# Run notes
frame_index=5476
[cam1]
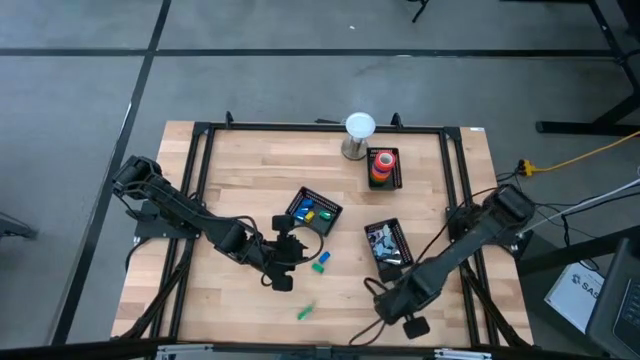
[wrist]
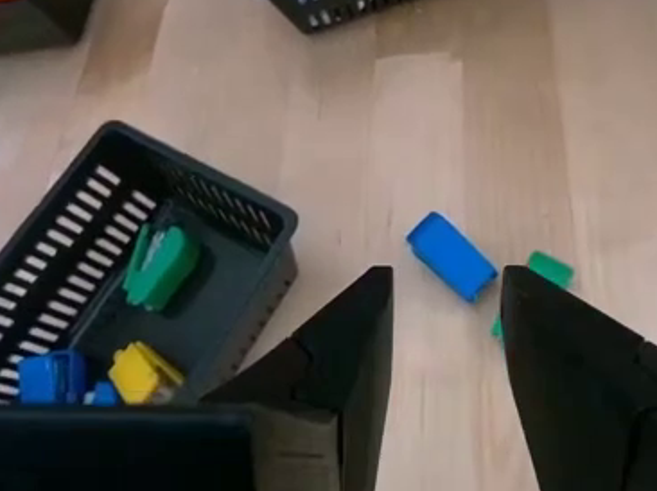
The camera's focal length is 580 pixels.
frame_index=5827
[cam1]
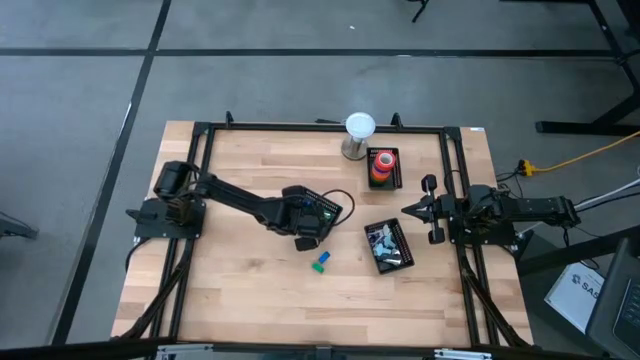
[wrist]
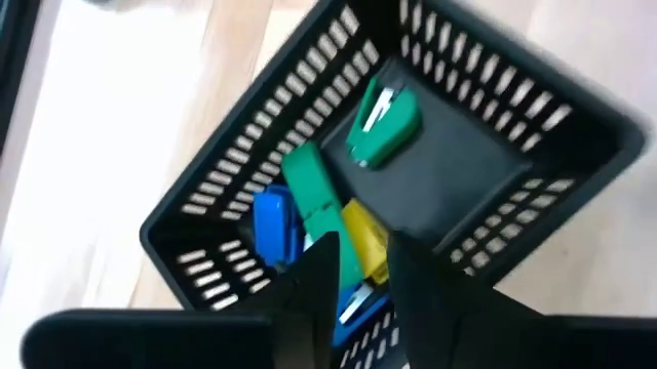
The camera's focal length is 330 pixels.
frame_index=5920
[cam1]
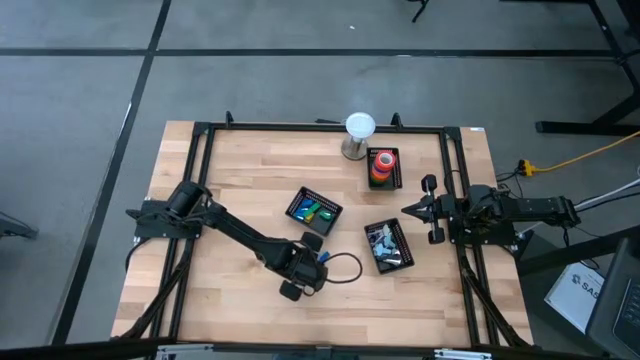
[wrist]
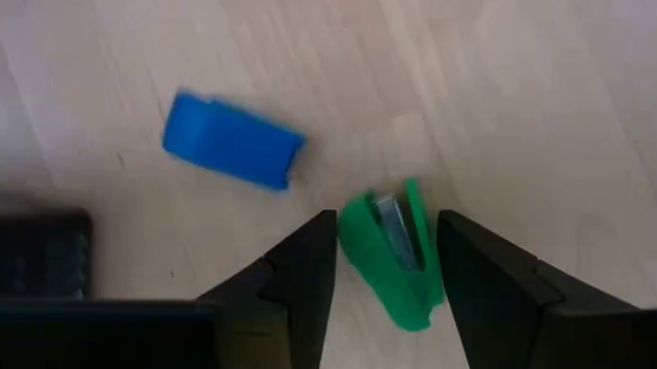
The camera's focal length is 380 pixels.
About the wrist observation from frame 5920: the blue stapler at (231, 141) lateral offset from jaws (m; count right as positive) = -0.044
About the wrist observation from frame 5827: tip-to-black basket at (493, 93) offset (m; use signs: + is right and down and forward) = [0.051, -0.046, 0.034]
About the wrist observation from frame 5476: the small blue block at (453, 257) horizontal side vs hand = right
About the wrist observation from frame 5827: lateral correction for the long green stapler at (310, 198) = left
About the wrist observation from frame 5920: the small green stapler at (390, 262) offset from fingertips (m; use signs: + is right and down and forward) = [0.001, 0.010, -0.004]
